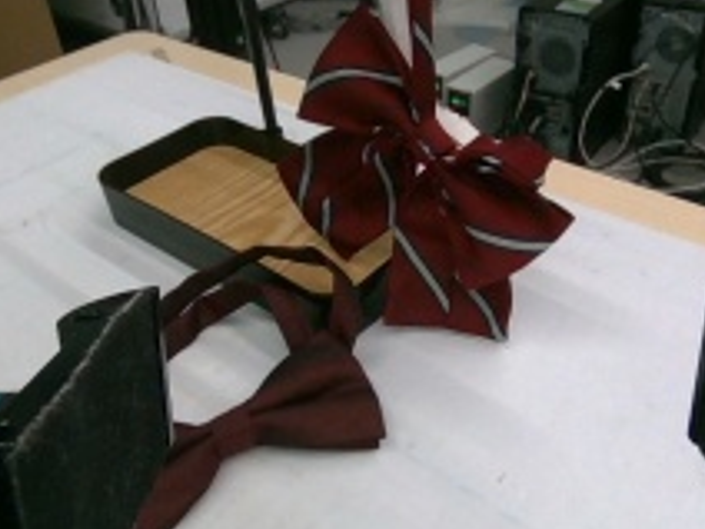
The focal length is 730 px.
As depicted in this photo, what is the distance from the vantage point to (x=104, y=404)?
3.14 inches

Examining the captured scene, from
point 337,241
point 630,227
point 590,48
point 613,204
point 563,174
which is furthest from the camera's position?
point 590,48

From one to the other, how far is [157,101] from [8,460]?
55.7cm

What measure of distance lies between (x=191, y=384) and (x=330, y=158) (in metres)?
0.127

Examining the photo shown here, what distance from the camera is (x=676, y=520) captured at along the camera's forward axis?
0.256m

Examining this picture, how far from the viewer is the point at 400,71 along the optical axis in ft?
1.019

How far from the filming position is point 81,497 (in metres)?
0.073

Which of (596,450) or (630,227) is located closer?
(596,450)

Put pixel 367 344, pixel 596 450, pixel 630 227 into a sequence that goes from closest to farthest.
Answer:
pixel 596 450, pixel 367 344, pixel 630 227

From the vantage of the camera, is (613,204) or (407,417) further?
(613,204)

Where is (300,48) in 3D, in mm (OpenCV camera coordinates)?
(-171, -719, 2452)

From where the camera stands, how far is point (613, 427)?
0.292 metres

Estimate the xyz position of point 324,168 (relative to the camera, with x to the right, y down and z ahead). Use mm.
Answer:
(-14, -48, 363)

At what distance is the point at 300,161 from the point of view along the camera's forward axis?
37.1 cm

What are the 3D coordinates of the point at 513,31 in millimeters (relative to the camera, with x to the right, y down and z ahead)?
(548, -787, 2488)

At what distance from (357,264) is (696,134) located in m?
1.655

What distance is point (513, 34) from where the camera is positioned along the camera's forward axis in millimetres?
2464

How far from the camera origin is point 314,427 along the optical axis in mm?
287

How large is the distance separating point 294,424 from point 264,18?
260.9 centimetres

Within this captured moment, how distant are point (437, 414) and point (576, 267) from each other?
0.125 metres

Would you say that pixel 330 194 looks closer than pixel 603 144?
Yes

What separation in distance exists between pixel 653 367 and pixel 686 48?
4.837 ft

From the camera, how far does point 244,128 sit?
471 mm
